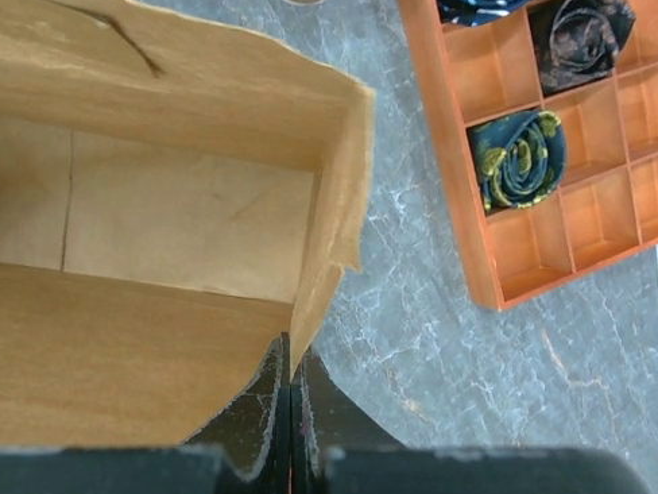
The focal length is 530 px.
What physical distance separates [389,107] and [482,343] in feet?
0.849

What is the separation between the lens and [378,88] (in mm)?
490

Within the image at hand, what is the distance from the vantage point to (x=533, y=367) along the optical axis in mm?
580

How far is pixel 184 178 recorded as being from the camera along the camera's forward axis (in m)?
0.413

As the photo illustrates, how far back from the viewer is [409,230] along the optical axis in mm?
514

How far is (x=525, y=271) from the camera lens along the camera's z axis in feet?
1.821

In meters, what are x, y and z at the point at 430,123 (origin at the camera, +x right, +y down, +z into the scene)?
(0.094, -0.115, 0.506)

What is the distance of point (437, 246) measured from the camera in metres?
0.527

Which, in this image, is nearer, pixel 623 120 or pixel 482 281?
pixel 482 281

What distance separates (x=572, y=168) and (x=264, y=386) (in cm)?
54.0

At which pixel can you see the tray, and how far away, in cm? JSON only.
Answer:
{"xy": [545, 242], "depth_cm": 54.6}

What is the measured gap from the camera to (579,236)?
575mm

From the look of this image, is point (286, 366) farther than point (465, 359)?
No

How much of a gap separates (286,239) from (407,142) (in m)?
0.160

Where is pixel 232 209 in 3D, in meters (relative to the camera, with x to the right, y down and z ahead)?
(-0.078, -0.029, 0.422)

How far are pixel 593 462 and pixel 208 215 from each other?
40.3 cm

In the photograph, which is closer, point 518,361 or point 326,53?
point 326,53

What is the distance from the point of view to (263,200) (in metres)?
0.425
